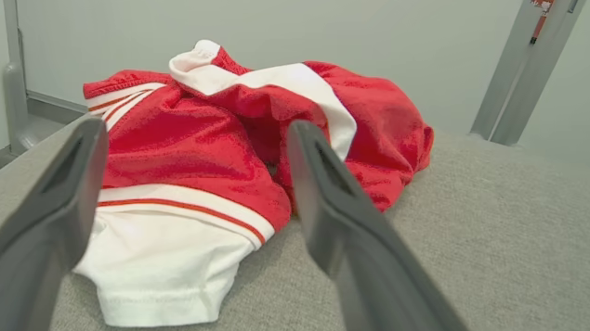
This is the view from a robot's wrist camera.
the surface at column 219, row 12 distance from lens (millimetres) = 849
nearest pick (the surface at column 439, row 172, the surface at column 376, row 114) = surface at column 376, row 114
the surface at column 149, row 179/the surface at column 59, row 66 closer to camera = surface at column 149, row 179
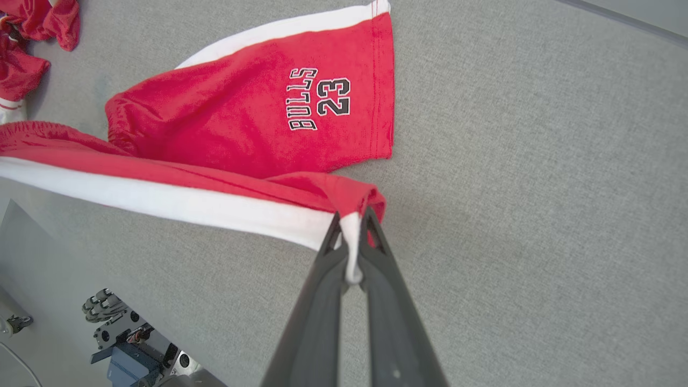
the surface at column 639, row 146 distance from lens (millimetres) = 211
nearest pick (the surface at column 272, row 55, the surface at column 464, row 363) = surface at column 464, row 363
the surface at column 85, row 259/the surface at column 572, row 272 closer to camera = surface at column 572, row 272
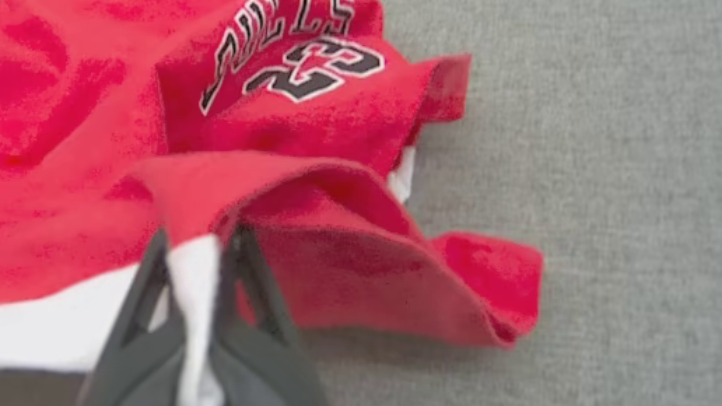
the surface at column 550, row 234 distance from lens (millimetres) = 210
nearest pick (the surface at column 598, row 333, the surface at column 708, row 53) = surface at column 598, row 333
